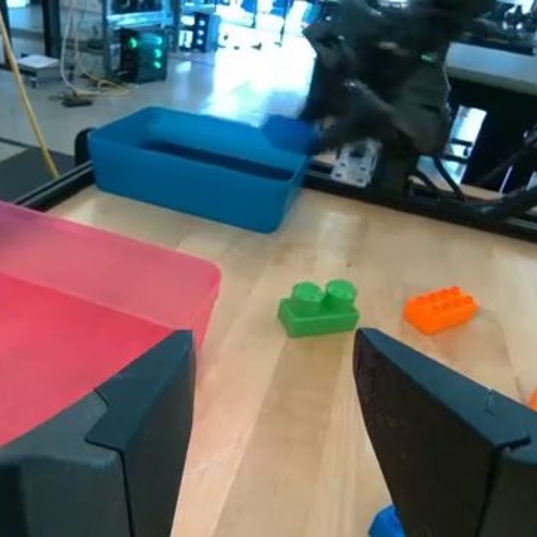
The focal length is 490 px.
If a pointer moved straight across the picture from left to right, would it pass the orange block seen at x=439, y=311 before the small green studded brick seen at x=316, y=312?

no

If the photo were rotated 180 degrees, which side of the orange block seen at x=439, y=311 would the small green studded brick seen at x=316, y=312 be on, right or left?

right

